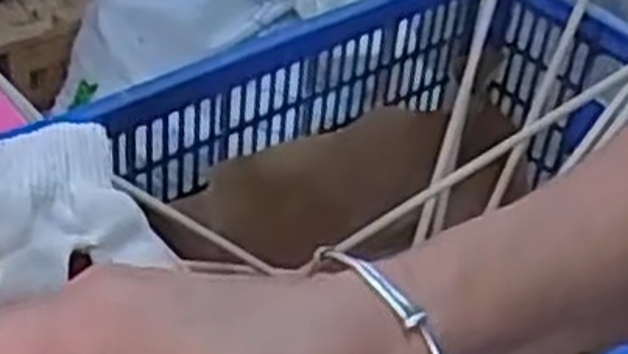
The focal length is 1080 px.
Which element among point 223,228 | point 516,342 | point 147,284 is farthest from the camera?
point 223,228

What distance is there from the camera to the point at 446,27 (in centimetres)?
120.2

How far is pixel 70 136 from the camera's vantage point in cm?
53.1

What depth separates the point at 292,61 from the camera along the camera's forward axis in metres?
1.090

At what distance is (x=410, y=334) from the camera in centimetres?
32.6

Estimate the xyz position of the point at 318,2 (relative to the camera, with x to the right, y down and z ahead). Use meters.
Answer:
(0.006, -0.212, 1.310)

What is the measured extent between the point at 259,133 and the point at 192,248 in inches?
5.92

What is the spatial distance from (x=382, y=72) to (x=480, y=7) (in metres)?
0.129

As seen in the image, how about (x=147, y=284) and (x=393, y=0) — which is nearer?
(x=147, y=284)

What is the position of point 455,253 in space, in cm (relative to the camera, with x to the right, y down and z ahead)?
(4.4, 2.4, 35.0)

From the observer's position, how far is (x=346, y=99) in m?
1.187

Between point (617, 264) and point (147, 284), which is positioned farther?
point (617, 264)

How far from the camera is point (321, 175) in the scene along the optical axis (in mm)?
1192

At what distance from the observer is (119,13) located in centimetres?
141.3

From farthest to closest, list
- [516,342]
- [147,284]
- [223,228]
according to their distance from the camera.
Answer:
1. [223,228]
2. [516,342]
3. [147,284]

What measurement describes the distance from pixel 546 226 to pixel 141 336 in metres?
0.140

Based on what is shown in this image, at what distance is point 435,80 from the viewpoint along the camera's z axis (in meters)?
1.232

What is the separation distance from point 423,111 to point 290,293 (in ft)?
3.059

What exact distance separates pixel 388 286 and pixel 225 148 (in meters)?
0.782

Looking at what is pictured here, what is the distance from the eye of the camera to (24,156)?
52.3cm

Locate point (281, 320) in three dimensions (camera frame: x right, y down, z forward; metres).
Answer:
(-0.010, 0.040, 0.312)

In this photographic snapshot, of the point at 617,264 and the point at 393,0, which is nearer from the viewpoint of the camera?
the point at 617,264

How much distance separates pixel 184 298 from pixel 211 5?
1.131m
